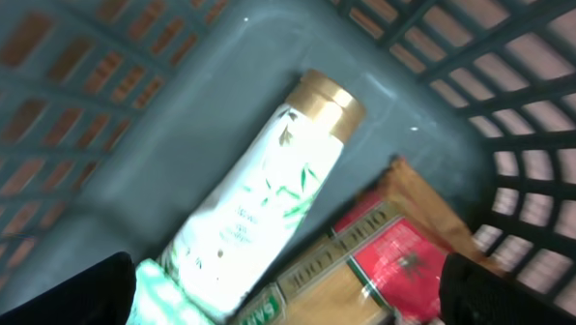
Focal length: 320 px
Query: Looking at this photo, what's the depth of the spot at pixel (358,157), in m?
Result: 0.230 m.
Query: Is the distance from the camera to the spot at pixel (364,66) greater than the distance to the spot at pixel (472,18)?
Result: Yes.
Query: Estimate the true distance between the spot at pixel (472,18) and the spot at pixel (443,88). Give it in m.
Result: 0.065 m.
